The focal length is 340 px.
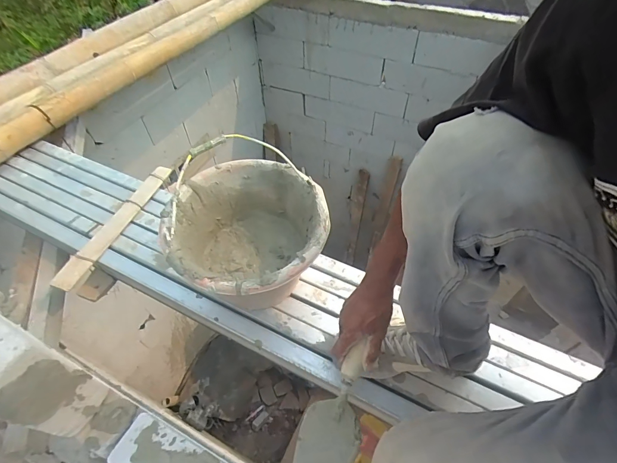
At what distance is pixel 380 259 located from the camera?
50.7cm

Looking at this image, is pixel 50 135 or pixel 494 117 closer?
pixel 494 117

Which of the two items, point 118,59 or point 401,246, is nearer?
point 401,246

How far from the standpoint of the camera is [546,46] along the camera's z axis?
8.39 inches

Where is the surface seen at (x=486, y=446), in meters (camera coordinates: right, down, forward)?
(0.146, 0.177, 0.282)

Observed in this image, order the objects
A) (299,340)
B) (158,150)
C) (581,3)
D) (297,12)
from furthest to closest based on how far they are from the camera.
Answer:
(297,12) → (158,150) → (299,340) → (581,3)

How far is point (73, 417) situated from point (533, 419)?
551 mm

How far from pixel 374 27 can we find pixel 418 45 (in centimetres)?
33.4

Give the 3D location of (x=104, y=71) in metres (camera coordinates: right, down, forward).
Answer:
(-0.661, -0.517, 1.109)

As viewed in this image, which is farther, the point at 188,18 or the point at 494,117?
the point at 188,18

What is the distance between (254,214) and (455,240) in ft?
1.740

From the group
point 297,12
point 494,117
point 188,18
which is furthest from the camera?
point 297,12

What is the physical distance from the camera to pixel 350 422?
51.0cm

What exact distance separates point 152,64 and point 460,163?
4.422ft

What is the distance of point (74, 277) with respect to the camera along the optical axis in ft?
2.366

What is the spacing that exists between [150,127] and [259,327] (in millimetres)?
1692

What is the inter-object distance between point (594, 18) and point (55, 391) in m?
0.600

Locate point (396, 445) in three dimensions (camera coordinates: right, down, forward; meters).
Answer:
(0.077, 0.188, 0.301)

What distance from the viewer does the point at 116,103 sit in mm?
1621

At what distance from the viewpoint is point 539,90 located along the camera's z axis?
23.5 centimetres

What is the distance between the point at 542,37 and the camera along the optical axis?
0.215 metres

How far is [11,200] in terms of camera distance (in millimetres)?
848

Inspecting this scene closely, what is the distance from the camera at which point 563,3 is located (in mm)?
201
